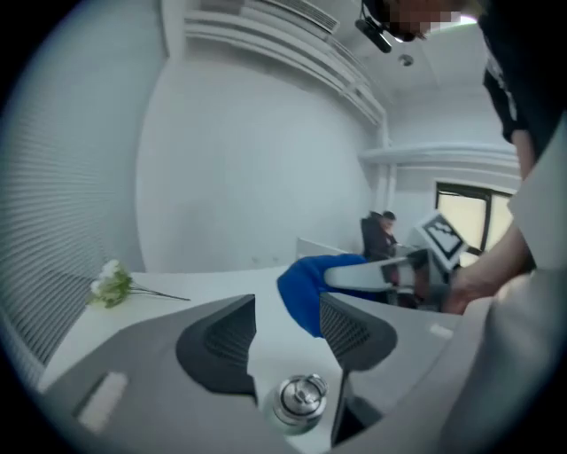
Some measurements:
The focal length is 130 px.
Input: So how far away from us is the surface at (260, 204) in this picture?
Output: Approx. 4.3 ft
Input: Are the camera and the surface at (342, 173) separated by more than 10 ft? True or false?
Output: False
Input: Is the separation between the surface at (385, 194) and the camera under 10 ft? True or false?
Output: True
